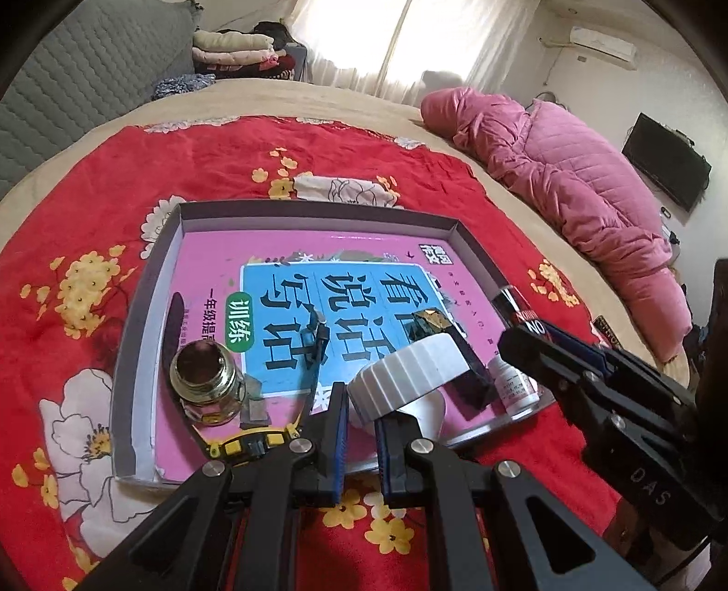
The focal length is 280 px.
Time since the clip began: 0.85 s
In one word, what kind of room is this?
Bedroom
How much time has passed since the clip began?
0.85 s have passed since the clip began.
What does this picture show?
A black gripper holds a white ribbed lid over a shallow grey box of small items, which sits on a red floral cover in a bedroom.
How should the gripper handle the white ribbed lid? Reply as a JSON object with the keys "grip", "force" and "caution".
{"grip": "hold it by the ribbed rim between both jaws", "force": "gentle but firm", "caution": "keep it from slipping or knocking the things below"}
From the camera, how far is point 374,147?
51.4 centimetres
